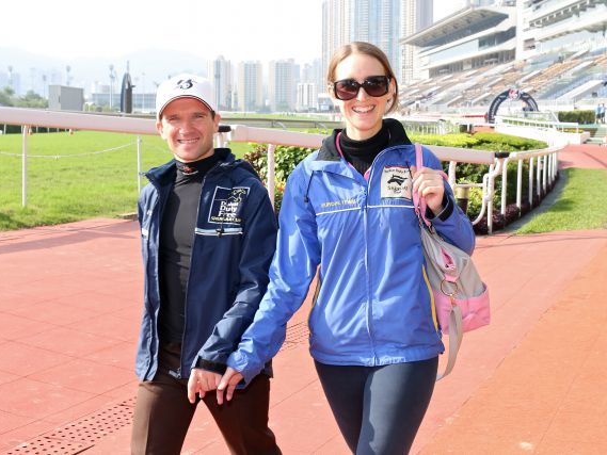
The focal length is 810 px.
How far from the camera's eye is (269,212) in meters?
2.58

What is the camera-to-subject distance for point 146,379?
252 centimetres

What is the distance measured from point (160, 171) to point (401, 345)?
95cm

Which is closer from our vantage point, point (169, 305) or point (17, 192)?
point (169, 305)

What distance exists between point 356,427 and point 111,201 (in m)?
10.5

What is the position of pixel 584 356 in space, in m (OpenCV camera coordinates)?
(1.70, 0.78, 4.92)

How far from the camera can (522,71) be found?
78.2 metres

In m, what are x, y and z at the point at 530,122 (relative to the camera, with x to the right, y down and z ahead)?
(9.99, -4.64, 35.61)

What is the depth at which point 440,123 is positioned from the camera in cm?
3497

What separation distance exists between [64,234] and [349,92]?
741cm

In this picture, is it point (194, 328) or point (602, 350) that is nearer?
point (194, 328)

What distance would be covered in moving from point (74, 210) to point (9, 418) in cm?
780

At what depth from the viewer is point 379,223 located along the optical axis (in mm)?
2372

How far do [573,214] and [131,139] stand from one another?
2487 cm

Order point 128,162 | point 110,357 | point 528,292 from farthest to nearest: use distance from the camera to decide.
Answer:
point 128,162, point 528,292, point 110,357

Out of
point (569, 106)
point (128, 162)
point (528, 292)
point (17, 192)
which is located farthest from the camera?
point (569, 106)

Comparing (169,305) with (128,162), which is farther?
(128,162)

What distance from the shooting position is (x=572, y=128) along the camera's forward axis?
132 feet

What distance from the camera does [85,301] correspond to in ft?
20.0

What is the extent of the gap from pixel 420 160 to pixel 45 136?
37.5m

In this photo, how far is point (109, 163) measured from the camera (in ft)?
72.0

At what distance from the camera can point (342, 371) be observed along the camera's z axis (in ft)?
7.86

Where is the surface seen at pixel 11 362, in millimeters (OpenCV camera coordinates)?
(-1647, 764, 4551)
